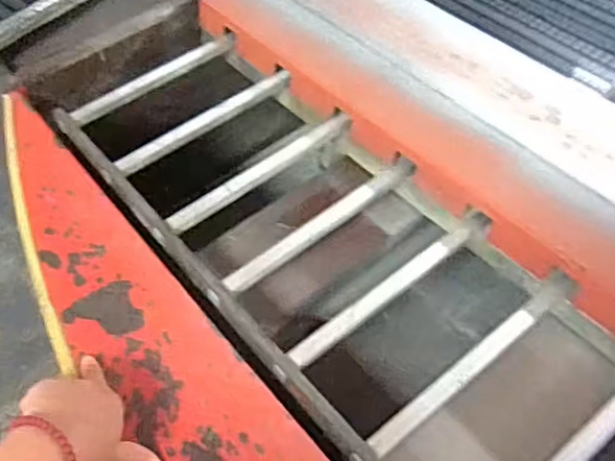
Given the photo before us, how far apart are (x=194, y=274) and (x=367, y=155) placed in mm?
280

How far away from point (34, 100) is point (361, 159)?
17.34 inches

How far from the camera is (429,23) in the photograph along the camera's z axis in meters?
0.83

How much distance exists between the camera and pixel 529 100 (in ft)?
2.48

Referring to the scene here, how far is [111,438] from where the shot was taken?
0.47 meters

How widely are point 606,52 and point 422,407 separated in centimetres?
59.3

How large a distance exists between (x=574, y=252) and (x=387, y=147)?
225 millimetres

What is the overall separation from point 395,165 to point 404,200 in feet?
0.15

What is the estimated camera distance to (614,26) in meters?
0.96

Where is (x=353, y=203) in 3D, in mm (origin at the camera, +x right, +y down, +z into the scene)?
(45, -32, 727)

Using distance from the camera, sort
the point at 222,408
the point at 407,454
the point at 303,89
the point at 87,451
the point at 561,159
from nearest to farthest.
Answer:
the point at 87,451 → the point at 222,408 → the point at 407,454 → the point at 561,159 → the point at 303,89

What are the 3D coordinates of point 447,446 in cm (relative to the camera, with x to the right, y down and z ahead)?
(12.0, 19.8, 63.3)

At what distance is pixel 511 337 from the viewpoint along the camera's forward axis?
0.64 metres

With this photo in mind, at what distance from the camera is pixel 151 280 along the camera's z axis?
0.63m

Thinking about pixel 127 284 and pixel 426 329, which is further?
pixel 426 329

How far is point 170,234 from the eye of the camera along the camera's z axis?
0.67 metres

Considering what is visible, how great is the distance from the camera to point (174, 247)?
26.12 inches

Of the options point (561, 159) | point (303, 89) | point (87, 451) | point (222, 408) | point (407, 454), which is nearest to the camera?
point (87, 451)

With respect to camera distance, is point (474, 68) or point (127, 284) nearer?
point (127, 284)

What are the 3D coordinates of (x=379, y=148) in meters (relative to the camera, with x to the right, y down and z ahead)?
(0.079, -0.102, 0.785)

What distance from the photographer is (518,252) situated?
710 millimetres

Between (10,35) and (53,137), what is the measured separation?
201mm
